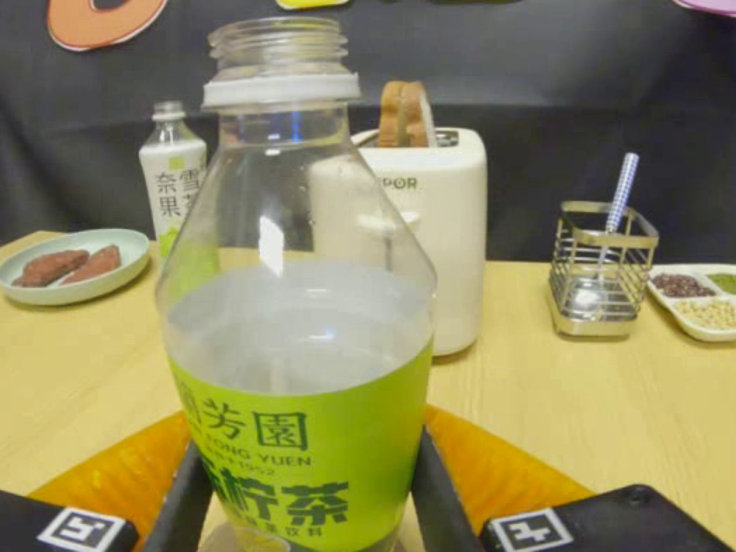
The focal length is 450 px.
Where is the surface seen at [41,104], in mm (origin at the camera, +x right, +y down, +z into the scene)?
(-558, -328, 573)

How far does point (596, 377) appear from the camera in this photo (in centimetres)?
30.6

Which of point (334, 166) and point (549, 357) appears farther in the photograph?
point (549, 357)

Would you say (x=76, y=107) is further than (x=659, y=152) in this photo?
Yes

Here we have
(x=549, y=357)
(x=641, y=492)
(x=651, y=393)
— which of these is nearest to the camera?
(x=641, y=492)

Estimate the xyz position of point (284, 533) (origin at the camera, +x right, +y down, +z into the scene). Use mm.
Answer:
(-21, 86, 108)

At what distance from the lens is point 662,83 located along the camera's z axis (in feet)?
1.450

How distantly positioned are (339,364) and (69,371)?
318 millimetres

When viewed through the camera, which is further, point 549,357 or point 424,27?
point 424,27

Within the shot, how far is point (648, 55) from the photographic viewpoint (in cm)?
42.8

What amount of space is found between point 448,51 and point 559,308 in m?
0.366

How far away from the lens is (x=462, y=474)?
10.8 cm

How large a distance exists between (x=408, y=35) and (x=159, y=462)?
0.556m

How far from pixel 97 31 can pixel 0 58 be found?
0.265 meters

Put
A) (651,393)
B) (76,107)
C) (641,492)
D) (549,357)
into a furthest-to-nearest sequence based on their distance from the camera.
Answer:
(76,107), (549,357), (651,393), (641,492)

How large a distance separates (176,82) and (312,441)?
62.7cm

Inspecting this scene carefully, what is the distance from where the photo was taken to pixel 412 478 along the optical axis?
4.94 inches

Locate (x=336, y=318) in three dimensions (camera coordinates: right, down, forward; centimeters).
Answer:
(-0.6, 1.0, 9.0)

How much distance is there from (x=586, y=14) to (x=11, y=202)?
1.033 metres

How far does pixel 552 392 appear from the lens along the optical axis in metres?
0.295

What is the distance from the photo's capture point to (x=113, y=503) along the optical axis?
8.1 centimetres

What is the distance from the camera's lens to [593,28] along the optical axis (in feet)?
1.416

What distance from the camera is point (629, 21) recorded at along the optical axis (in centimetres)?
41.4
